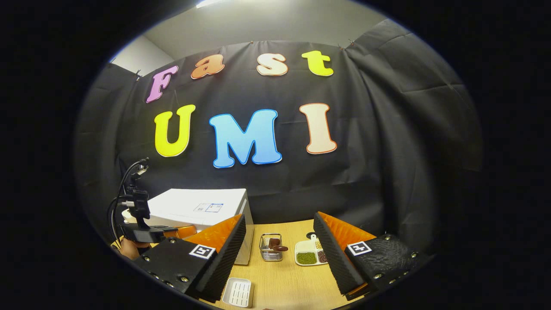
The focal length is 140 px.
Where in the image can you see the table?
[284,279]

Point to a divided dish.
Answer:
[311, 253]

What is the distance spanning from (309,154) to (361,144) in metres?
0.293

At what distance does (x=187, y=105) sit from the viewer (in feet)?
1.853

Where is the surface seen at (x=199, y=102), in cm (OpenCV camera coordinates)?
(-39.4, -32.2, 57.3)

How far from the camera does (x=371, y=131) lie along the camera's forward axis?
595 millimetres

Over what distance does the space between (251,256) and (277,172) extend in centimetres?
41.6

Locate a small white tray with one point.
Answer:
[238, 292]

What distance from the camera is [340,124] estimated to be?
0.624m

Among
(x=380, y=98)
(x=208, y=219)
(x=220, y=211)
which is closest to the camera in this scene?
(x=208, y=219)

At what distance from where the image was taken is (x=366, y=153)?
60.1 cm

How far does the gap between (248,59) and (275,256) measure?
1.063 metres

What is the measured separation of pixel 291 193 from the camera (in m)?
0.603

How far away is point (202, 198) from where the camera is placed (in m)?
0.414

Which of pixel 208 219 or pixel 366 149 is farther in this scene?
pixel 366 149

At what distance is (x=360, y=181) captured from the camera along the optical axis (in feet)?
1.968

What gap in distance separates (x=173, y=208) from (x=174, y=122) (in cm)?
51.8

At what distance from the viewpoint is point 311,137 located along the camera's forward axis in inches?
24.27

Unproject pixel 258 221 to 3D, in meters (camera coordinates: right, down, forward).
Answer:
(-0.086, 0.342, 0.583)

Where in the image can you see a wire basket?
(270, 247)
